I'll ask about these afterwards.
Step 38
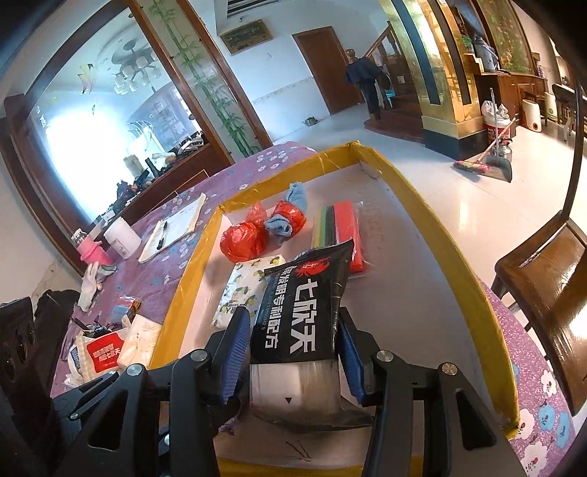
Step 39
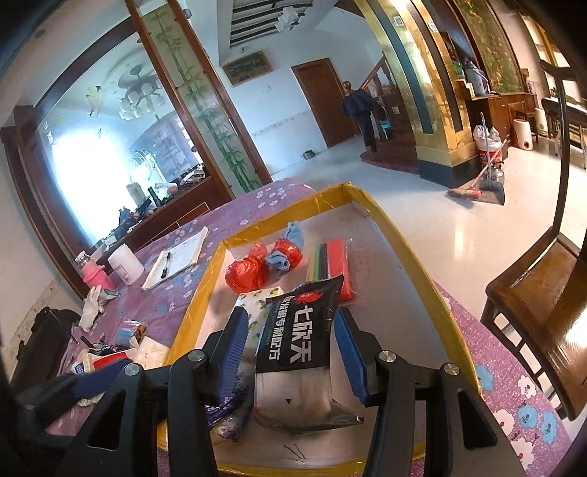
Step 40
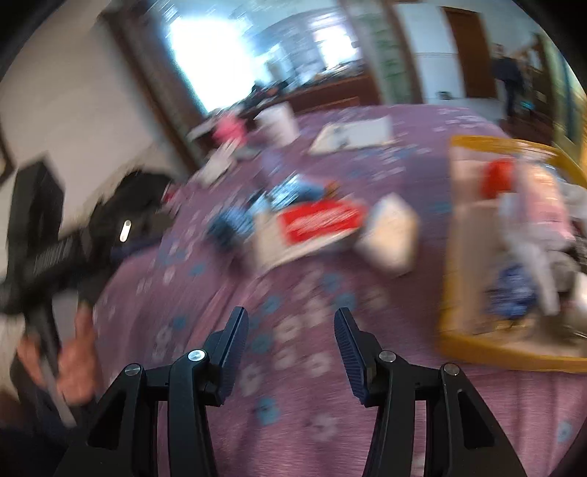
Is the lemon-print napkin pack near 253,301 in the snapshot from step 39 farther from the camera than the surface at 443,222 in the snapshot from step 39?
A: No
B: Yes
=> A
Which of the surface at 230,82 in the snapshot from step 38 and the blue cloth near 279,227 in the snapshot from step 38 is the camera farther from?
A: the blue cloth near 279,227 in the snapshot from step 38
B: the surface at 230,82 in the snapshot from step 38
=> B
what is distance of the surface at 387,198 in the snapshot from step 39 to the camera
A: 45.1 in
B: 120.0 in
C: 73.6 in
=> C
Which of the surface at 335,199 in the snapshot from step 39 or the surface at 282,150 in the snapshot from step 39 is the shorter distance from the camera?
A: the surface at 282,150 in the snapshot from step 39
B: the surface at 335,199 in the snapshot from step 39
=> B
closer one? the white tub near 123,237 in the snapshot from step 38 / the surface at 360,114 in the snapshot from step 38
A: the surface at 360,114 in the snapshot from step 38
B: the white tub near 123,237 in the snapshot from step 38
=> B
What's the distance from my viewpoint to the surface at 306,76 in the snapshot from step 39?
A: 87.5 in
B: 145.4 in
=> B
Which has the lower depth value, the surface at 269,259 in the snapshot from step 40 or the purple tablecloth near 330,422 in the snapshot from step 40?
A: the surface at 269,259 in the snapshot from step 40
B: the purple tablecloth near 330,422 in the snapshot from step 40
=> B
